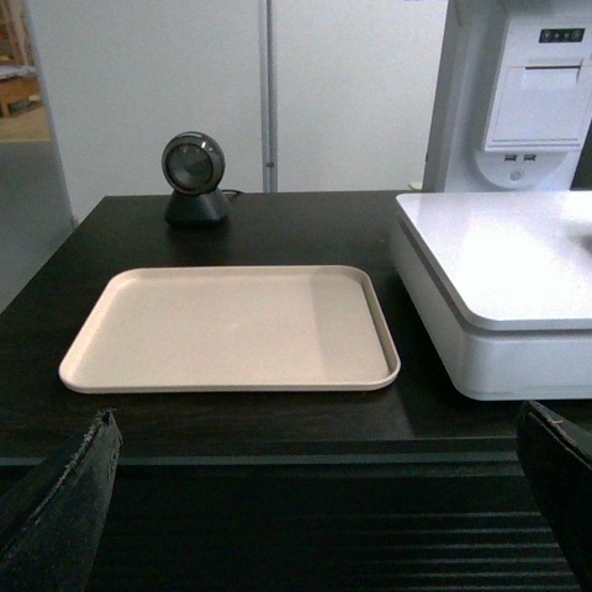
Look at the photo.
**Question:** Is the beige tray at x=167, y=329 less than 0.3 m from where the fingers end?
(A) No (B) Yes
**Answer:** A

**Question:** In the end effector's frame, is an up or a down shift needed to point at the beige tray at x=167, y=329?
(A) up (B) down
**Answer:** B

